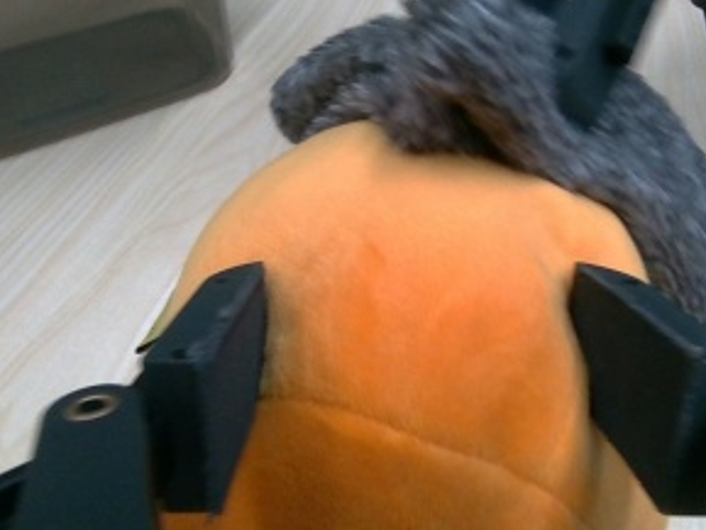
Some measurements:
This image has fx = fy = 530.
distance from camera to the plush flanks at pixel (416,340)? Answer in a sentence. That's 83 mm.
How far back from point (296,428) is point (152,45) along the optical axis? Answer in a sentence. Point (152,45) is 195 mm farther back.
Tell which is farther away: point (267,426) or point (20,79). Answer in a sentence. Point (20,79) is the farther one.
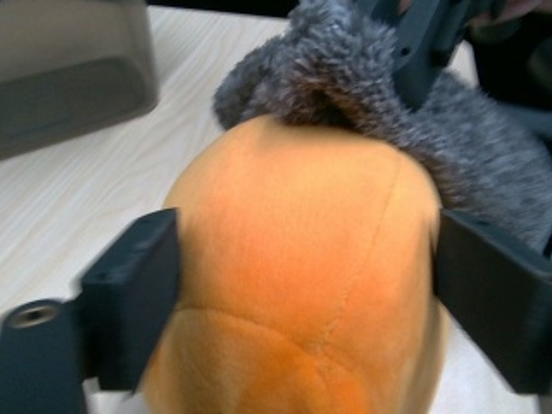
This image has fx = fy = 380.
distance from camera to point (314,26)? Answer in a sentence. That's 103 mm.
How far back from the cover at pixel (461,147) is point (4,159) along the optical axis? Answer in a sentence. Point (4,159) is 155 mm farther back.
Tell which is farther away: point (121,50) or point (314,349). Answer in a sentence. Point (121,50) is the farther one.
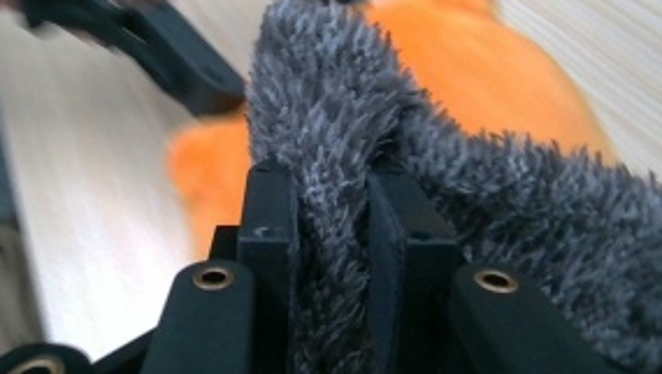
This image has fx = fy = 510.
distance from camera to the grey cloth at pixel (340,101)? Answer in a sentence. That's 95 mm.
Tell which is farther away: point (414,124) or point (45,191). Answer in a sentence. Point (45,191) is the farther one.
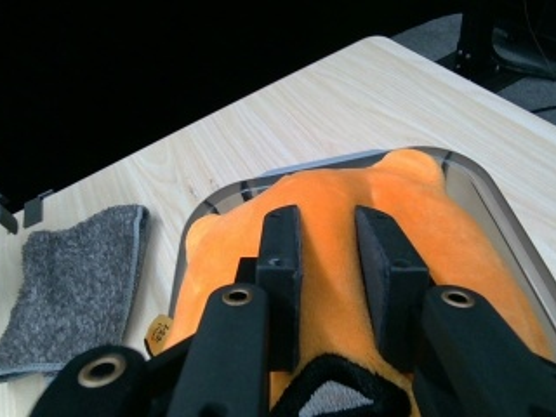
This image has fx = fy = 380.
distance from camera to point (91,327)? Answer in a sentence. That's 299 mm.
Tell which is farther away: point (544,115) or point (324,72). Answer in a sentence. Point (544,115) is the farther one.
